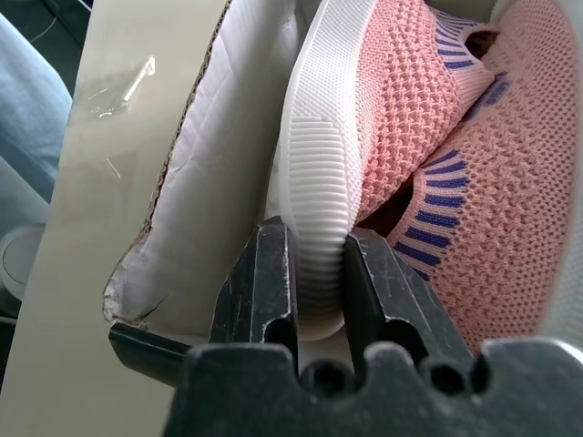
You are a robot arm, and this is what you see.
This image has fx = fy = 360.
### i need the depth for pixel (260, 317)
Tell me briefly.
About 6.2 centimetres.

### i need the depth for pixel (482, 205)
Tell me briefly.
About 9.9 centimetres.

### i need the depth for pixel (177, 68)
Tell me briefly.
About 26.3 centimetres.

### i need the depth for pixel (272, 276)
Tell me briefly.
About 6.8 centimetres.

